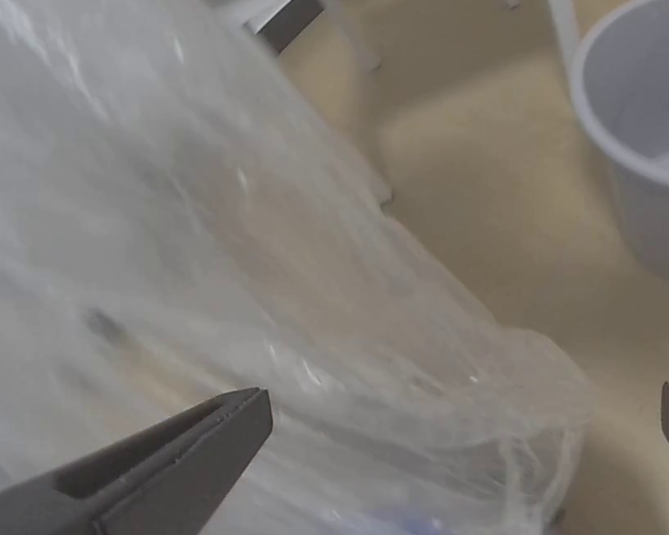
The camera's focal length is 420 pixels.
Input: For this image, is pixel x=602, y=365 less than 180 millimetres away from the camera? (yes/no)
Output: no
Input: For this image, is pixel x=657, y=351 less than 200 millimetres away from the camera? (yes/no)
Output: no
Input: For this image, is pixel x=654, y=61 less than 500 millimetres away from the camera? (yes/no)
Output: yes
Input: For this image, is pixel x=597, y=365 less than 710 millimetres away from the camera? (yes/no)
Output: yes
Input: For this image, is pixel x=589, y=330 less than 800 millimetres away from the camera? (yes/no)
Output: yes
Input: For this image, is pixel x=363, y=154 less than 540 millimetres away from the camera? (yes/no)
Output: no
